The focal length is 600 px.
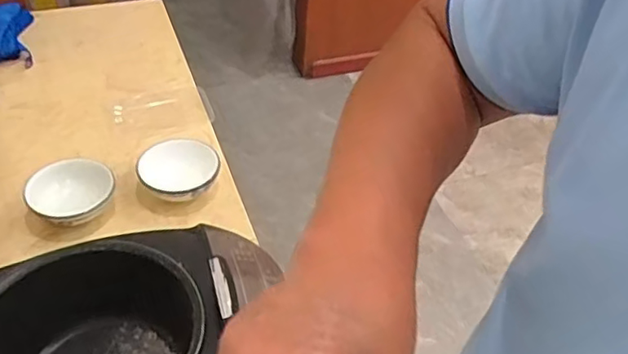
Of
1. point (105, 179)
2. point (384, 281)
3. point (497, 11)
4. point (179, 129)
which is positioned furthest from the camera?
point (179, 129)

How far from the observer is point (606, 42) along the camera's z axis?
0.28 meters

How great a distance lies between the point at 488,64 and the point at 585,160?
0.393ft

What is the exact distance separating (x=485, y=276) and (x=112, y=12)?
1327 mm

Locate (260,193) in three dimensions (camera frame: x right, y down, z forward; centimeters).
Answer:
(-19.2, 6.0, 215.2)

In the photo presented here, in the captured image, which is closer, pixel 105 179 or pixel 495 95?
pixel 495 95

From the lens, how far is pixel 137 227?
0.85 meters

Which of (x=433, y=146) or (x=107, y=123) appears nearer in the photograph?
(x=433, y=146)

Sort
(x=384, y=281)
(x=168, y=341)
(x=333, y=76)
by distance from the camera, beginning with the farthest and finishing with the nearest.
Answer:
1. (x=333, y=76)
2. (x=168, y=341)
3. (x=384, y=281)

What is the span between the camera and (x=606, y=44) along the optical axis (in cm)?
27.9

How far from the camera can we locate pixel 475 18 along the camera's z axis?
0.38 m

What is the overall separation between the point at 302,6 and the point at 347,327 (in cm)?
255.7

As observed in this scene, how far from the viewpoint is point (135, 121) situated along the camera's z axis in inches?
39.05

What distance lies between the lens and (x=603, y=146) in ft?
0.85

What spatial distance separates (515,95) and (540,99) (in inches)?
0.66

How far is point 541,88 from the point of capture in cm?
35.7

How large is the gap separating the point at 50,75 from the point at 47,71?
0.02 m

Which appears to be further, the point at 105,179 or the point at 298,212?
the point at 298,212

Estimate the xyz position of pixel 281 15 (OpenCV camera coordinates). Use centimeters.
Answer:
(-14.2, -71.2, 264.9)

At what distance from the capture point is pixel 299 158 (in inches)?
93.49

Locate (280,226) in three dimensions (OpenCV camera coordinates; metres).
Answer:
(-0.110, 0.160, 1.948)

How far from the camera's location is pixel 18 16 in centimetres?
120.5

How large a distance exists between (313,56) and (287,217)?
97.2 cm
